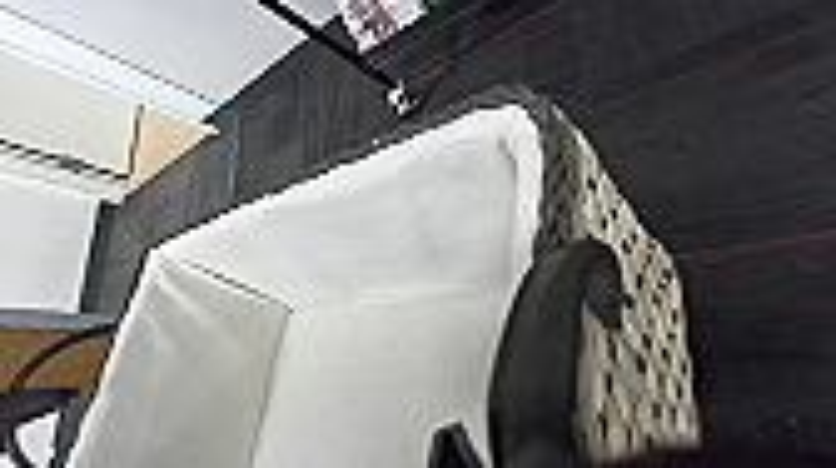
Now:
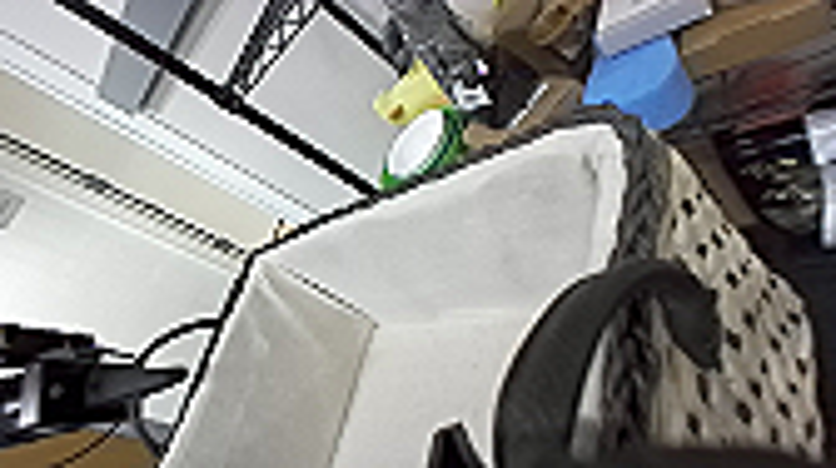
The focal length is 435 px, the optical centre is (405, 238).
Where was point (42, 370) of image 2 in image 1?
out of view
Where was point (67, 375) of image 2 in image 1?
out of view
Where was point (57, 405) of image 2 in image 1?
out of view
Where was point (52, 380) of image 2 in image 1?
out of view
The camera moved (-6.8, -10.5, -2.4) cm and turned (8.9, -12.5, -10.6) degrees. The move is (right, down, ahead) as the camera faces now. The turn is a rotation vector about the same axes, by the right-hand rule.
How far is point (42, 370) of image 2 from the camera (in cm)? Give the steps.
Match in image 1: out of view, so can't triangulate
Depth by eye ≈ 32.0 cm
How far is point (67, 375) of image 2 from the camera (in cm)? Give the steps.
Match in image 1: out of view, so can't triangulate
Depth by eye ≈ 33.2 cm
